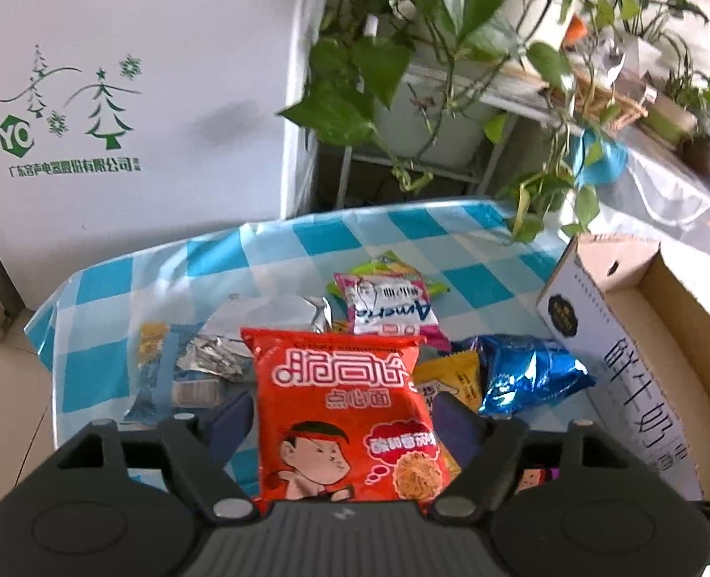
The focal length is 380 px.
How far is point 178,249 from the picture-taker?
0.33 metres

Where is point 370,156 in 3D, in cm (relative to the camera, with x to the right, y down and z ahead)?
(2.7, -22.6, 61.6)

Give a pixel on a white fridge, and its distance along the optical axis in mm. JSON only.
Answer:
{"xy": [120, 95], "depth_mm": 268}

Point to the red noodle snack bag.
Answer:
(348,414)

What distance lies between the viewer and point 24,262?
1.399ft

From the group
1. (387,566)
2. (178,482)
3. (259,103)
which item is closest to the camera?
(387,566)

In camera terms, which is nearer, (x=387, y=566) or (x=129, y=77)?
(x=387, y=566)

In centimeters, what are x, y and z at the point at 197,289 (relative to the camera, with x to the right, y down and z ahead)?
(-13.0, 0.0, 29.3)

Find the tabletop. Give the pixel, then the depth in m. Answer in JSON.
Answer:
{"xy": [297, 252], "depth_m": 0.349}

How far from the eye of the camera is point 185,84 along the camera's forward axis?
269 millimetres

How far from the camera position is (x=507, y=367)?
0.680ft

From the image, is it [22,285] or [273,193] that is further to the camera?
[22,285]

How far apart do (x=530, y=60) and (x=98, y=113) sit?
399 mm

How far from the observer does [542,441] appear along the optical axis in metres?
0.08

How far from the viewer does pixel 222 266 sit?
0.32 meters

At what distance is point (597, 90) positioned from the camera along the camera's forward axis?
394 millimetres

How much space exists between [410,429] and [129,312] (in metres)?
0.24

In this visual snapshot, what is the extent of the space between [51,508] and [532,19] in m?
0.40

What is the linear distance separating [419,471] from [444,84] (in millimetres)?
311

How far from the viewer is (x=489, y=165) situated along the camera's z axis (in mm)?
587
